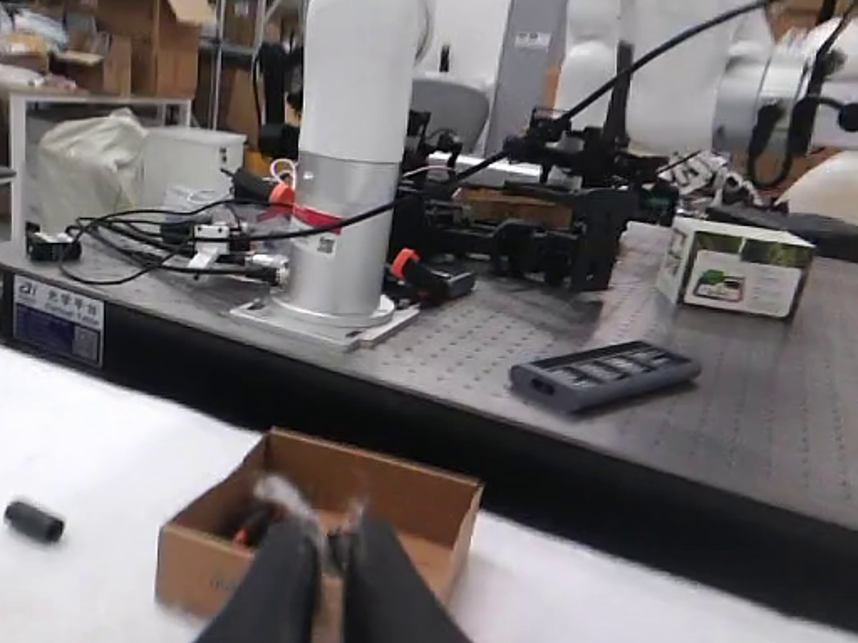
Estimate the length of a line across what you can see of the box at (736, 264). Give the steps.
Actual span ≈ 9.9 cm
Edge pixels: (730, 309), (742, 227)
Span in the image = √((742 − 730)² + (309 − 227)²) = 83 px
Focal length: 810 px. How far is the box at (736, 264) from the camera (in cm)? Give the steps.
Distance from the camera = focal length × actual span ÷ span in the image = 810 × 9.9 ÷ 83 = 96.6 cm
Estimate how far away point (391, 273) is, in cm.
87.4
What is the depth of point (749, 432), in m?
0.639
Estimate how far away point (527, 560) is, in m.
0.530
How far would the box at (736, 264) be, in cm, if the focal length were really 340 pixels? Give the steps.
Distance from the camera = focal length × actual span ÷ span in the image = 340 × 9.9 ÷ 83 = 40.6 cm
